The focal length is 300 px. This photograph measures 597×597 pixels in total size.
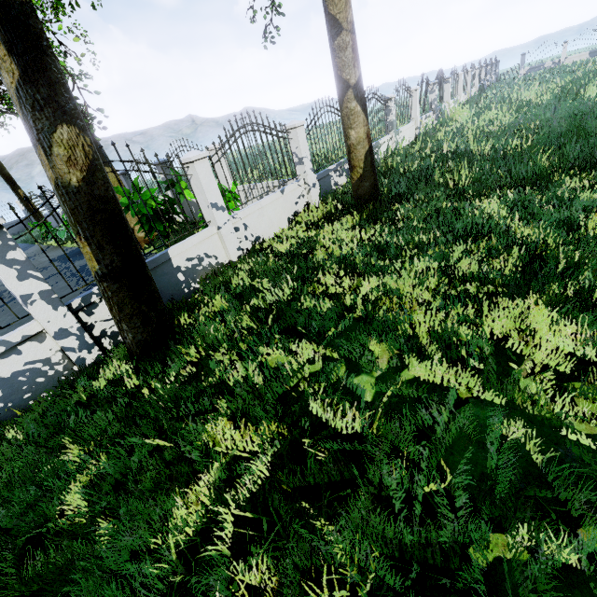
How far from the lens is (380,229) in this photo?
5.86 m

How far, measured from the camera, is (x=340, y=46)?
17.6 ft

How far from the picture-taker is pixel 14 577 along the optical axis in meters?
2.20

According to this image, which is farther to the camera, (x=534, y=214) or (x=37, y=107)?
(x=534, y=214)

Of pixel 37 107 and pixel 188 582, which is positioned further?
pixel 37 107

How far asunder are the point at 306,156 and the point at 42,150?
20.2ft

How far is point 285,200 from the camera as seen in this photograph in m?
7.79

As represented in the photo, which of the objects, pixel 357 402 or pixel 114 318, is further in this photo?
pixel 114 318

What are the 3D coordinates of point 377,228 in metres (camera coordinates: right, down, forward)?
(1.59, -1.42, 6.00)

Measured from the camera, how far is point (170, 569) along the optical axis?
202 cm

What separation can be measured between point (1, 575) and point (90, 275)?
8.97m

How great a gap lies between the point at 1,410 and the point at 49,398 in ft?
1.64

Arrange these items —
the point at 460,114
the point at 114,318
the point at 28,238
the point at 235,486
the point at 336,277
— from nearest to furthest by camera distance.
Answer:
the point at 235,486
the point at 114,318
the point at 336,277
the point at 460,114
the point at 28,238

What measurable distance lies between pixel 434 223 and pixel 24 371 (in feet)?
22.1

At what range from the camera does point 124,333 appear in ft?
13.1

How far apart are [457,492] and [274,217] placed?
6694 millimetres

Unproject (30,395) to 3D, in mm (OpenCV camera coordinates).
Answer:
(-3696, 1343, 4113)

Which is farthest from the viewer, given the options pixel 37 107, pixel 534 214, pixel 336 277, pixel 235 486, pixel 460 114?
pixel 460 114

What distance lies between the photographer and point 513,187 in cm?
600

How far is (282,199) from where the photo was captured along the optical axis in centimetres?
768

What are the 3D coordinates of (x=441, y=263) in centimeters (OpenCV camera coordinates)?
(208, -51, 433)

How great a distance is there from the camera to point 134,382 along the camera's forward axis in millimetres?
3838

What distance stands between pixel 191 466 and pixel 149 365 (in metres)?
1.90
